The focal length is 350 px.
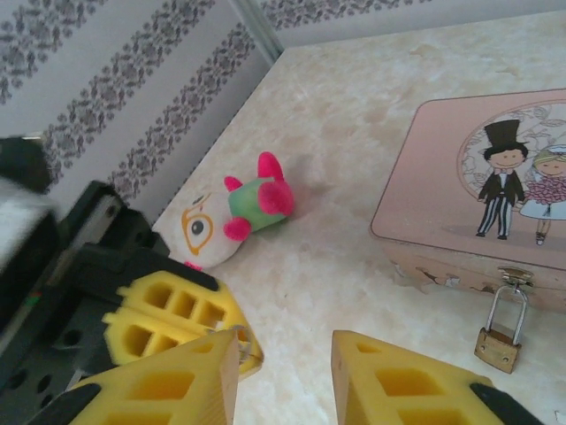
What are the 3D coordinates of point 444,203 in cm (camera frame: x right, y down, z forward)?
(14.1, -1.1, 30.4)

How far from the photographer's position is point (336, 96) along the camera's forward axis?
619 millimetres

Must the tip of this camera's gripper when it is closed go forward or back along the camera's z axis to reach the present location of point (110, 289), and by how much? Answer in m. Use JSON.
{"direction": "forward", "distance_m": 0.046}

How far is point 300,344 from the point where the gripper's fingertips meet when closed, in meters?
0.323

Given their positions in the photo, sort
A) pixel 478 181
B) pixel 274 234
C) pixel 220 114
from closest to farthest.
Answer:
pixel 478 181 → pixel 274 234 → pixel 220 114

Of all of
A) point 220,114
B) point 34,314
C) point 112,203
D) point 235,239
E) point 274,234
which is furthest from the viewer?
point 220,114

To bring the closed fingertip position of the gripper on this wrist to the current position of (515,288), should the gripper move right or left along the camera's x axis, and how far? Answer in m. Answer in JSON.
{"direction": "right", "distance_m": 0.182}

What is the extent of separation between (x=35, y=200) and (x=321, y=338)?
0.342 m

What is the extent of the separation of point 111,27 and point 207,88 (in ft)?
0.719

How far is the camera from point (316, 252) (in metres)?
0.455

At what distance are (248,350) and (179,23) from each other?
749mm

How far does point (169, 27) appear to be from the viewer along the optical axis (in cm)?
69.9

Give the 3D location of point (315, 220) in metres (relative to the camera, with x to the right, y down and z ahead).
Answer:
(0.045, 0.005, 0.487)

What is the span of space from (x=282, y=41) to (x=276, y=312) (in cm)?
67.3

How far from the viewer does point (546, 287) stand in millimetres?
254

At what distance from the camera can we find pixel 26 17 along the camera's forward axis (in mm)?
546

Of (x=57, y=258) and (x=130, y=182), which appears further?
(x=130, y=182)

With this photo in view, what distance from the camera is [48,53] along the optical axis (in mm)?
575

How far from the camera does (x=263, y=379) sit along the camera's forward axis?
1.295ft

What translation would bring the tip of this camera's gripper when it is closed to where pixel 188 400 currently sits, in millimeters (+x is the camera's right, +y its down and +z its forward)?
(-17, -4, -34)

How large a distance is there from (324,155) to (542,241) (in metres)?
0.347

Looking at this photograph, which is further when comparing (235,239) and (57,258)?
(235,239)

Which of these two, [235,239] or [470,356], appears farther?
[235,239]

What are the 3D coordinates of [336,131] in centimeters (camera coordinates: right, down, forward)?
(8.7, -13.8, 56.6)

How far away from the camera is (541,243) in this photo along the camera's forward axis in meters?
0.247

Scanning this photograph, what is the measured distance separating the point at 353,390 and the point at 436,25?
68.4cm

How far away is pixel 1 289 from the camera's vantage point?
0.096 meters
